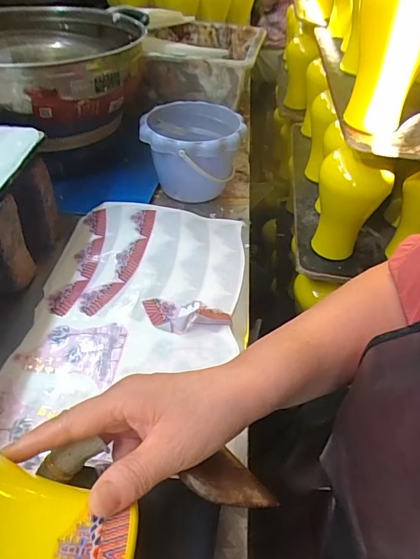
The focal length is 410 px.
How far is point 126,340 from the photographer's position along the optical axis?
445mm

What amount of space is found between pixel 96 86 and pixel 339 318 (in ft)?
1.481

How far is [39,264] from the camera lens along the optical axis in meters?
0.512

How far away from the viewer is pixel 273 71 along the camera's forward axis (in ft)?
8.068

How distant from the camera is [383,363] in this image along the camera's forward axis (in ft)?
0.806

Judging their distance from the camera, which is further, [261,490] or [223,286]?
[223,286]

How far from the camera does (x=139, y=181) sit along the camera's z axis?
0.757 meters

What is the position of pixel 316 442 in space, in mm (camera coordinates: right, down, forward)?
(97, 148, 368)

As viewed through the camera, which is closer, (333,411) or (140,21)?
(333,411)

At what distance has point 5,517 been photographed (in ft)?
0.698

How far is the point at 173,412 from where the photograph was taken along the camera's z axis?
0.824 ft

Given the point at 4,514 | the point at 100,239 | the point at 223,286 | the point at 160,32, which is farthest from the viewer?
the point at 160,32

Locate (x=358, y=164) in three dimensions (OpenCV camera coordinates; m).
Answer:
(0.204, -0.158, 0.558)

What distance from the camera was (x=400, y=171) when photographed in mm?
580

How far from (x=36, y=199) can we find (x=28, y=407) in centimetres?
25.0

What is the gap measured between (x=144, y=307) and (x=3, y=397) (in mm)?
171

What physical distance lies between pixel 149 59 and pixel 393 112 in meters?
0.465

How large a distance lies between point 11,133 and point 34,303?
208mm

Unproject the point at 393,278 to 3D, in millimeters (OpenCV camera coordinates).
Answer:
(161, -1, 356)

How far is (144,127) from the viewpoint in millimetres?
586

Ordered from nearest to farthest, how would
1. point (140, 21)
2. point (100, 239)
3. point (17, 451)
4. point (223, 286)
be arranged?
point (17, 451) < point (223, 286) < point (100, 239) < point (140, 21)

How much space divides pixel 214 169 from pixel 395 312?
355 mm

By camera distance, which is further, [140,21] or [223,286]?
[140,21]
